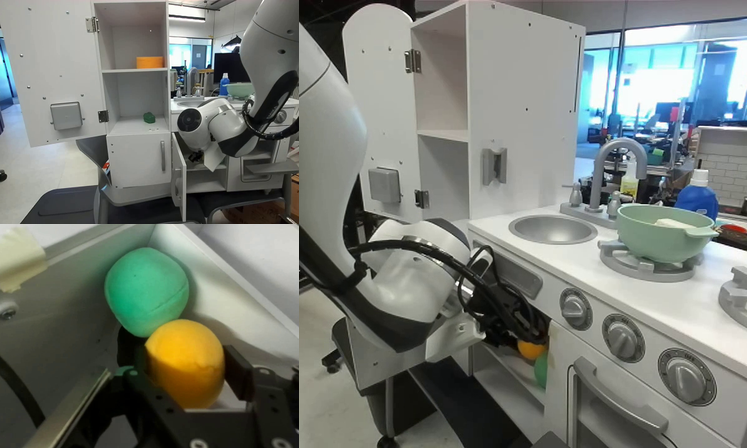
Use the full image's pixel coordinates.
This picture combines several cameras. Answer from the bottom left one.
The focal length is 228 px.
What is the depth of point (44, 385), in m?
0.254
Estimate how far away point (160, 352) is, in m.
0.143
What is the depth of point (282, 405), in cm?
8.8
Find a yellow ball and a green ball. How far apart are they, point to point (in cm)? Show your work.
Yellow ball: pixel (185, 364), depth ≈ 13.6 cm
Green ball: pixel (146, 290), depth ≈ 15.7 cm
Gap across the image ≈ 5.3 cm
Depth gap = 15.7 - 13.6 = 2.1 cm
Total distance = √(gap across the image² + depth gap²) = √(5.3² + 2.1²) = 5.7 cm
